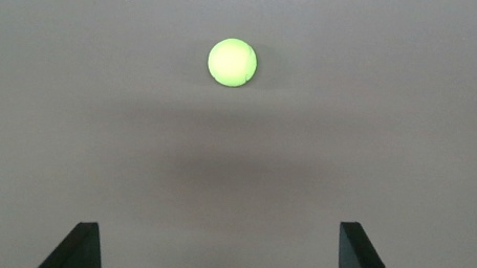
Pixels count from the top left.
Quick one: fingertip distance to the ball at pixel (232, 61), in centimetres?

Approx. 38.5 centimeters

